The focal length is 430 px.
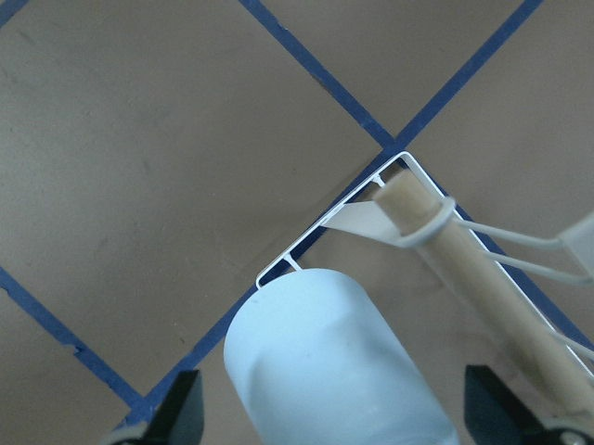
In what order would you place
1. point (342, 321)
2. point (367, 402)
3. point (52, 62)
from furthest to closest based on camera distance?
point (52, 62) > point (342, 321) > point (367, 402)

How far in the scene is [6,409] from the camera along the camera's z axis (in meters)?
0.268

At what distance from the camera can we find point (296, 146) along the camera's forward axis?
0.284 metres

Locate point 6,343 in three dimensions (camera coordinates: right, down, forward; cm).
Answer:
(-18.6, 7.8, 26.8)

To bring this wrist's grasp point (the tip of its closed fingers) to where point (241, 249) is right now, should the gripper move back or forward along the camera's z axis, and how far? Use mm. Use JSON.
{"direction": "forward", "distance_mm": 121}

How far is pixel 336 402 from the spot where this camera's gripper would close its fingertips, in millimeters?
18

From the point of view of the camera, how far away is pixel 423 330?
0.291 metres

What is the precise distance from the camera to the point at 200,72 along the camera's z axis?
27.8cm

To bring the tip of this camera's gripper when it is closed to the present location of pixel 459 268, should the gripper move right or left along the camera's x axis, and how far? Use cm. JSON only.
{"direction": "right", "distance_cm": 3.2}

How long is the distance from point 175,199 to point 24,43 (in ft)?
0.447

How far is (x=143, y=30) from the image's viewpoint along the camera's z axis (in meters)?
0.275

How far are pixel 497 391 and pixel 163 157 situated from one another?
22.9 centimetres

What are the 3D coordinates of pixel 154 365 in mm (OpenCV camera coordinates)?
(-95, 94, 276)

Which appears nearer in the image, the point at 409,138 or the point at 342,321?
the point at 342,321

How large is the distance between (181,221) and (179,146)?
49 mm

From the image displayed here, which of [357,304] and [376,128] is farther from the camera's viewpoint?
[376,128]

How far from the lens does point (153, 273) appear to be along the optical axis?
0.906ft

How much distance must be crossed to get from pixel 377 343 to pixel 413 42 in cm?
21.7

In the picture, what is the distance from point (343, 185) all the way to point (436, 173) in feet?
0.211

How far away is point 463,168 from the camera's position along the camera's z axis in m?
0.293

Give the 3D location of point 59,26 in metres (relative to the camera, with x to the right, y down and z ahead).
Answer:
(-0.154, -0.123, 0.270)

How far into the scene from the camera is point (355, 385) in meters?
0.144

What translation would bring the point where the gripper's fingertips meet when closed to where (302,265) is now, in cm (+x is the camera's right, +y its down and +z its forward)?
(-1.1, -3.0, 12.4)

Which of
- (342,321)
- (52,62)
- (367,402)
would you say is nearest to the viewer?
(367,402)

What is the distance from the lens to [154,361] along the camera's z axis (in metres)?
0.276

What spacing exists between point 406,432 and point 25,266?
25.0 cm

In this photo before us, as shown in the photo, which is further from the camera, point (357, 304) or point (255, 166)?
point (255, 166)
